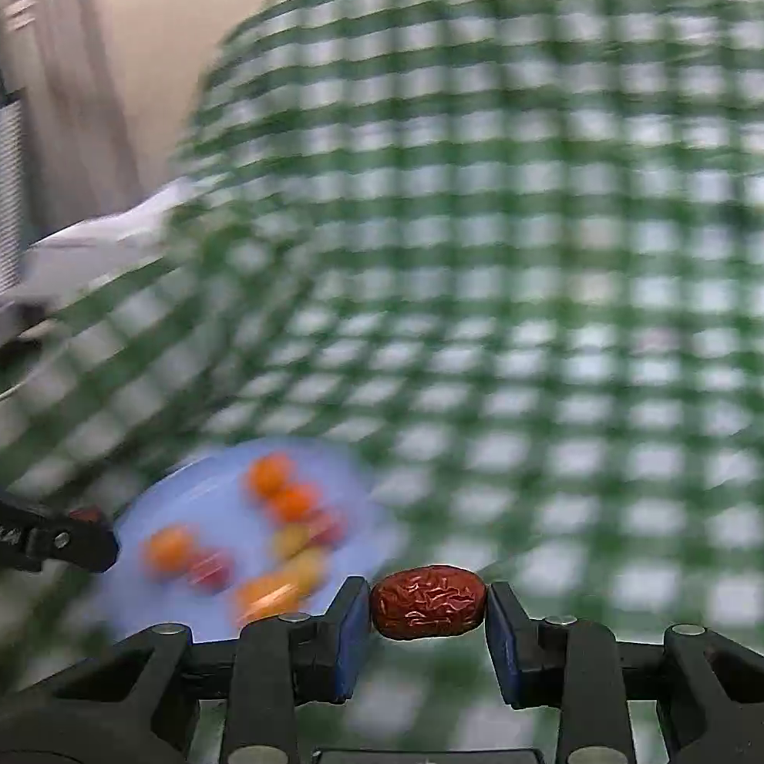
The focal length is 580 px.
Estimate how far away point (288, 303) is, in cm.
60.0
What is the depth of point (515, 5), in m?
0.46
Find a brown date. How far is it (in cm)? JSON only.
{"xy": [435, 601], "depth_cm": 13.7}
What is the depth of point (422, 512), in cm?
39.7
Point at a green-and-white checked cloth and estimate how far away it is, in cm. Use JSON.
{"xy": [658, 264], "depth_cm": 52.5}
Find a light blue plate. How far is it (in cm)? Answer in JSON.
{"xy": [204, 496], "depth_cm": 41.8}
